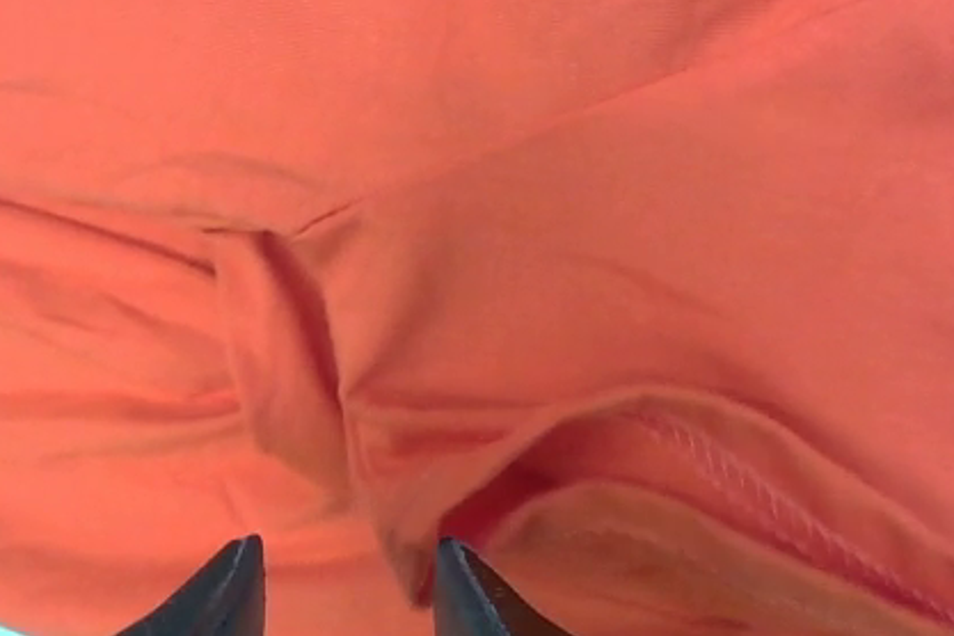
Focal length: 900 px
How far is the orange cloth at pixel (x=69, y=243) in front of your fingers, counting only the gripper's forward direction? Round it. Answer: 0.10 m.
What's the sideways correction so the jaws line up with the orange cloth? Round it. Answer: Left by 0.07 m.
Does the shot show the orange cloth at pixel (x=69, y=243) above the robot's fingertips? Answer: Yes.
